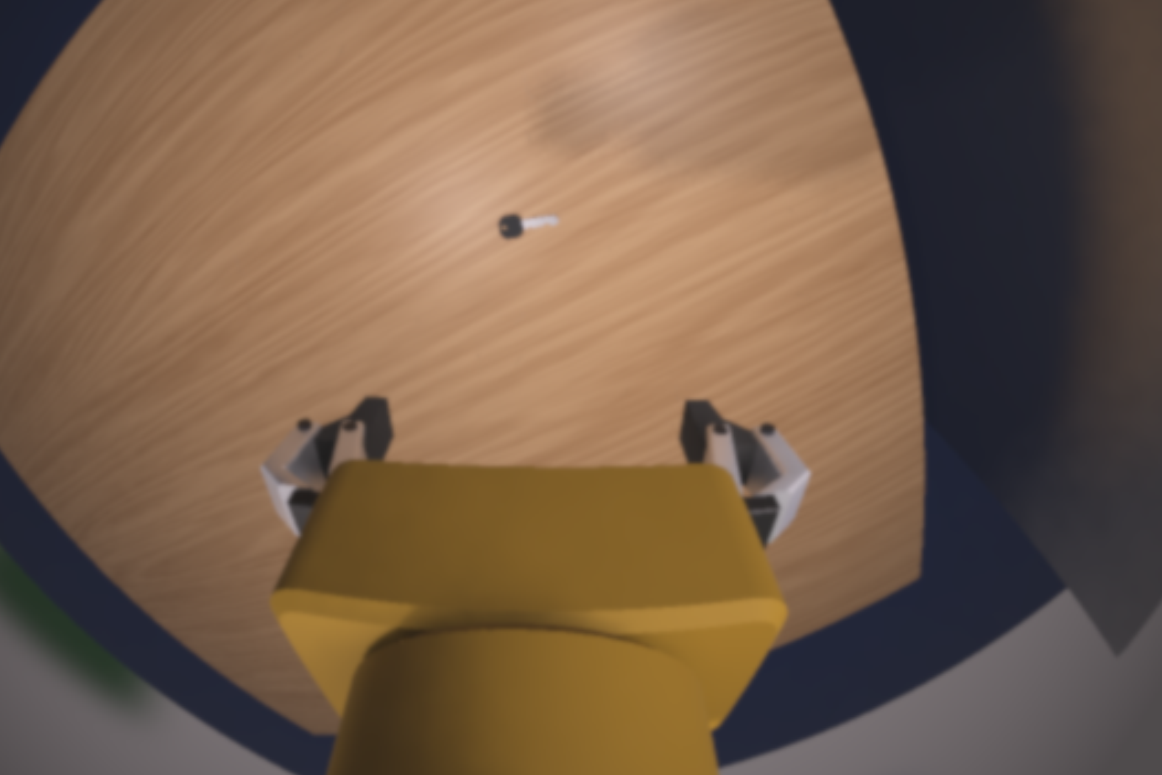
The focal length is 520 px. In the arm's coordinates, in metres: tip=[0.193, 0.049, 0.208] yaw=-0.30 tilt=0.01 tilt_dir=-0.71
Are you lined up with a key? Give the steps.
Key: pixel (520, 224)
Where the gripper would land: (539, 227)
Gap right in the image ≈ -0.015 m
Gap up in the image ≈ 0.004 m
Image right, in the arm's axes = (cos(yaw), sin(yaw)) = (cos(-0.30), sin(-0.30)) = (0.955, -0.296)
Image up, in the arm's axes = (-sin(yaw), cos(yaw)) = (0.296, 0.955)
Move = gap right × image right + gap up × image up = -0.015 × (0.955, -0.296) + 0.004 × (0.296, 0.955) = (-0.013, 0.008) m
Target = tip + move = (0.193, 0.049) + (-0.013, 0.008) = (0.180, 0.057) m
Length of the move = √((-0.013)² + 0.008²) = 0.015 m
Lined up (within 0.02 m)? 0.015 < 0.02, so yes
